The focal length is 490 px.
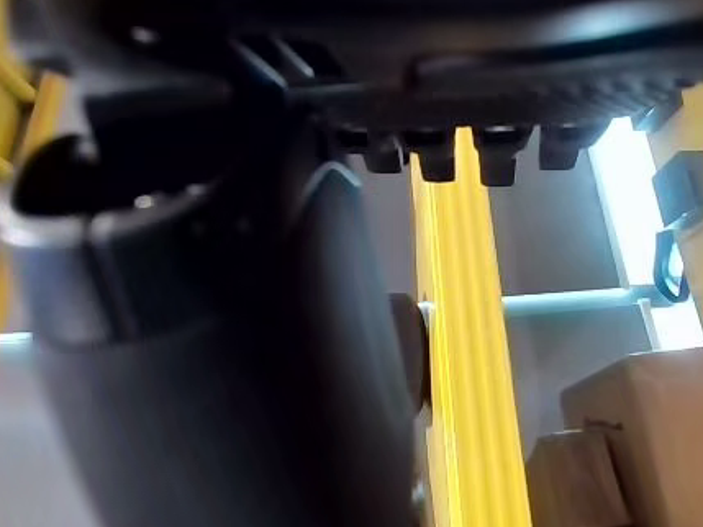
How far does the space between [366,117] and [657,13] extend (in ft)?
0.13

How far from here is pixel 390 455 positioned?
3.26 inches

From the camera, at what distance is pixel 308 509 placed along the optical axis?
71mm

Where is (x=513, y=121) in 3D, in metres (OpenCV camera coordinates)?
(0.025, -0.022, 0.073)

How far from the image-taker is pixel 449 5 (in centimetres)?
5.2

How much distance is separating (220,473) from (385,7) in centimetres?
5.9

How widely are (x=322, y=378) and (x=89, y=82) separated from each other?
4.6cm

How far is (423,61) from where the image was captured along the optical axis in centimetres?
6.0

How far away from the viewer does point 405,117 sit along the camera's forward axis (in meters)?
0.07

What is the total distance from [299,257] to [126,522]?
42 mm

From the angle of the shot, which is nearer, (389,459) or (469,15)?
(469,15)

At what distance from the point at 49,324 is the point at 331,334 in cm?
3.2

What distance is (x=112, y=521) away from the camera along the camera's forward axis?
7.4cm

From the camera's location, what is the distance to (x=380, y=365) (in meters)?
0.08

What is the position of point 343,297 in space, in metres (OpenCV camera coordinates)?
(-0.001, 0.005, 0.073)

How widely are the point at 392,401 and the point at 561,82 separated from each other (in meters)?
0.06

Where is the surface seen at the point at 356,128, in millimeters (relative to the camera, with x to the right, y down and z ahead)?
(1, -21, 77)

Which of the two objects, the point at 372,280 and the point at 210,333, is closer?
the point at 210,333

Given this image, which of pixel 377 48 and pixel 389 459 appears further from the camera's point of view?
pixel 389 459

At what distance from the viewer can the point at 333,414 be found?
2.81 inches

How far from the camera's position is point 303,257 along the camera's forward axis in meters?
0.07
